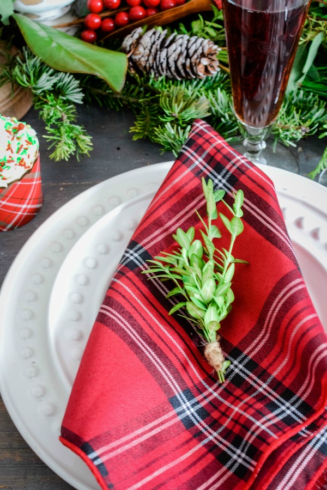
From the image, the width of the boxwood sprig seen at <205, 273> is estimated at 74mm.
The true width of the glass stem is 23mm.
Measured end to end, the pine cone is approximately 94mm.
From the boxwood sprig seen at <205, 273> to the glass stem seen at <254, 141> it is 205mm.
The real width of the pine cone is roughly 42mm.
